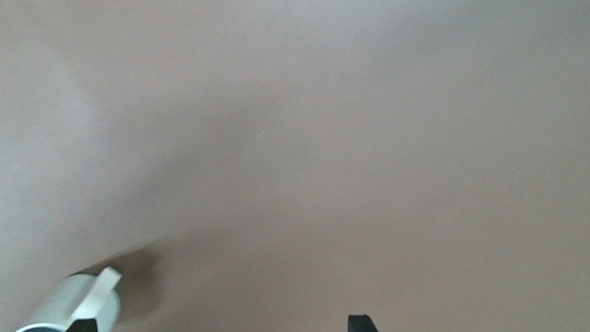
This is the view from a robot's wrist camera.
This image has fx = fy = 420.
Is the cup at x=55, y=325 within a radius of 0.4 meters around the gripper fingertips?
yes
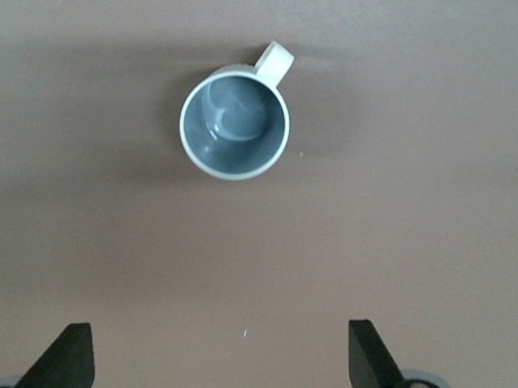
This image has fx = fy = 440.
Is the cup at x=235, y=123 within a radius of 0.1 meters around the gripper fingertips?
no
